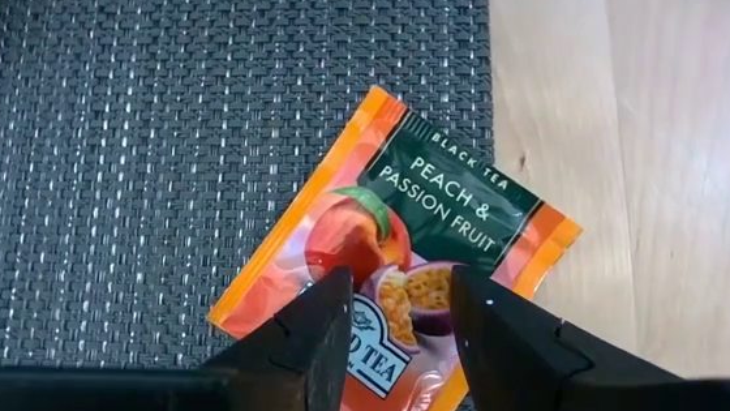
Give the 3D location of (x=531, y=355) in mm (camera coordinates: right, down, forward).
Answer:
(26, 23, 66)

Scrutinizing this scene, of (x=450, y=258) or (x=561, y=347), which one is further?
(x=450, y=258)

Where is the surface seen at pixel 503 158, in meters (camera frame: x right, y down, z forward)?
(0.039, -0.013, 0.120)

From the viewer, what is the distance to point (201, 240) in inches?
4.45

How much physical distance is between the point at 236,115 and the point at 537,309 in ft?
0.30

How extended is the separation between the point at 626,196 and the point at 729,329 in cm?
4.3

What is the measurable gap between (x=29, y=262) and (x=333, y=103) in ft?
0.31

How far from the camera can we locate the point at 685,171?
0.12m

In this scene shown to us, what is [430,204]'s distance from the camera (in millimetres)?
114

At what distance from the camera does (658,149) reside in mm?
123

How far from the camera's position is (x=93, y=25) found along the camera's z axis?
0.12m

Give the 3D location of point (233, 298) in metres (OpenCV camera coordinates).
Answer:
(-0.035, 0.025, 0.110)

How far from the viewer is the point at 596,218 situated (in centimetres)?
11.8

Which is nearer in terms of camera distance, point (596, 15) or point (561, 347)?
point (561, 347)

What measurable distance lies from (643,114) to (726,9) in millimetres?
44

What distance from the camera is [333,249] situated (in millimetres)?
109

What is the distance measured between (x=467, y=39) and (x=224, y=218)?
0.09 m

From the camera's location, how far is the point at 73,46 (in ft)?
0.40

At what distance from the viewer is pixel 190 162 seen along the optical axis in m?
0.12

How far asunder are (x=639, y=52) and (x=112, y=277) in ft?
0.54
